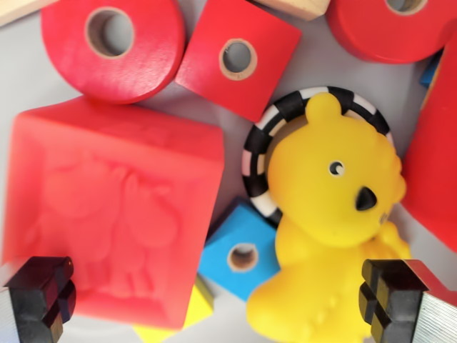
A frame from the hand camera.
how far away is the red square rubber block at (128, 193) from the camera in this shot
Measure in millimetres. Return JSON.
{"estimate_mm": 98}
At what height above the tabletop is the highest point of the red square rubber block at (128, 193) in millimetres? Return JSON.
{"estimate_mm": 54}
